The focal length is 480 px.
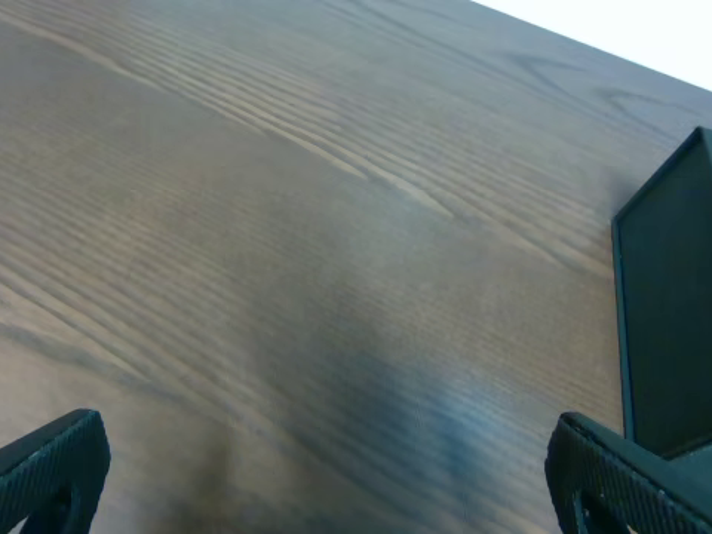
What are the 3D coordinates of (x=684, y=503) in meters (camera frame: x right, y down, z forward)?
(0.042, 0.030, 0.064)

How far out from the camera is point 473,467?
218mm

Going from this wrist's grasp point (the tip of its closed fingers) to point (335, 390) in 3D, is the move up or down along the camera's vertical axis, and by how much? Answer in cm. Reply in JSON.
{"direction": "down", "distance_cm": 2.4}

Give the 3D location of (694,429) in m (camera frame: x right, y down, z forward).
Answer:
(0.141, 0.068, 0.210)

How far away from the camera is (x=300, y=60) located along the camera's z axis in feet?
1.284

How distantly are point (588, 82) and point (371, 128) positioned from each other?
0.843 ft

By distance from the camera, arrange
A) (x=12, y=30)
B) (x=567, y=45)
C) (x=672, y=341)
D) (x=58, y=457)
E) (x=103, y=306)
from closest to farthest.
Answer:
(x=58, y=457), (x=103, y=306), (x=672, y=341), (x=12, y=30), (x=567, y=45)

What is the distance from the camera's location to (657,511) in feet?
0.223

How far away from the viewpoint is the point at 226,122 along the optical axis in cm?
32.4

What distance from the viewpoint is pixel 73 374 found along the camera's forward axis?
20.1cm

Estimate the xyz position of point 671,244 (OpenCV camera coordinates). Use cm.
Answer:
(17.4, -1.3, 27.7)

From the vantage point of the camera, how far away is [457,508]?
0.676ft

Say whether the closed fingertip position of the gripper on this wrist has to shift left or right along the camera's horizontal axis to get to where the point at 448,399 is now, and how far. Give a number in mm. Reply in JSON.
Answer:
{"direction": "right", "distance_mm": 52}

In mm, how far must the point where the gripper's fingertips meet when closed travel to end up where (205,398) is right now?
130

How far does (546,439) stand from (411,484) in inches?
2.89

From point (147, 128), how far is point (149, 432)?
0.199 metres

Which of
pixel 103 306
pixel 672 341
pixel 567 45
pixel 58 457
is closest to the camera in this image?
pixel 58 457

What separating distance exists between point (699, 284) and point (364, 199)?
0.181 metres

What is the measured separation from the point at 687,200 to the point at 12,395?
0.349 metres

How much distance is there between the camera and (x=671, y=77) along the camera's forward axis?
0.526 metres

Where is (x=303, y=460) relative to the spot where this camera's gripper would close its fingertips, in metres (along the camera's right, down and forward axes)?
(-0.015, 0.048, 0.108)

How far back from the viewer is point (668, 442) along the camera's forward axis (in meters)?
0.221

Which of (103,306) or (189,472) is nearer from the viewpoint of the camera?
(189,472)

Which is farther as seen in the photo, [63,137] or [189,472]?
[63,137]

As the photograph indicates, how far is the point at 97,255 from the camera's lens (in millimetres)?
238

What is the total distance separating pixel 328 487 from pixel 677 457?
0.149 m

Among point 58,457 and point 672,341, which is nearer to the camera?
point 58,457
